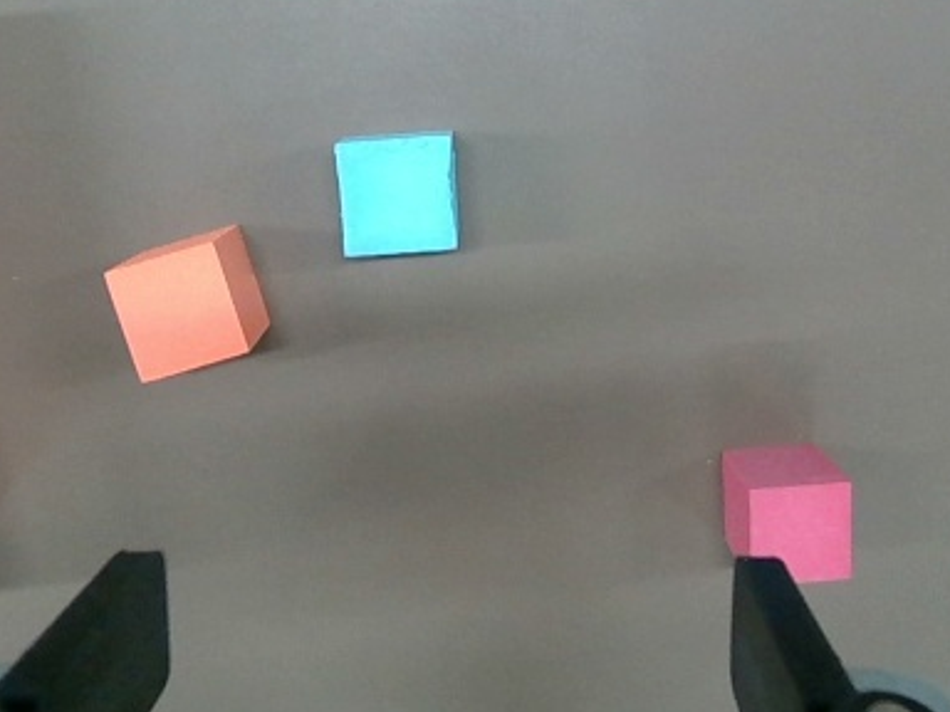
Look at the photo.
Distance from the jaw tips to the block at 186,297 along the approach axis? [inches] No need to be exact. 13 in
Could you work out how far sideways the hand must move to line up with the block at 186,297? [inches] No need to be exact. left: 6 in
